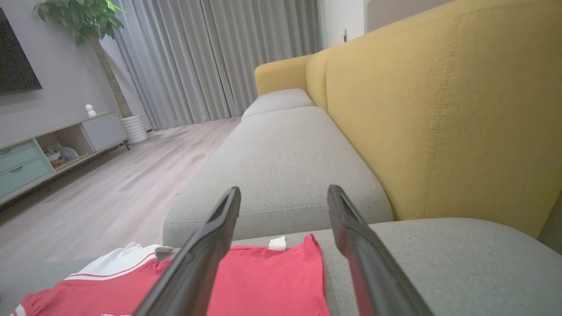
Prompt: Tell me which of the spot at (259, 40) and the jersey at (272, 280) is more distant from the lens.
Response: the spot at (259, 40)

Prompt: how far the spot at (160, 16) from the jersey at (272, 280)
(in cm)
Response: 382.1 cm

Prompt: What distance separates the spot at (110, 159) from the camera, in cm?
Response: 241.9 cm

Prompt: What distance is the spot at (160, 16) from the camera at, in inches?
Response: 112.0 in

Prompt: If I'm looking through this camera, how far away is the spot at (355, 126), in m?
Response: 0.742 m

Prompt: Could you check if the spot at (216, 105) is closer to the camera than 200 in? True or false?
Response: true

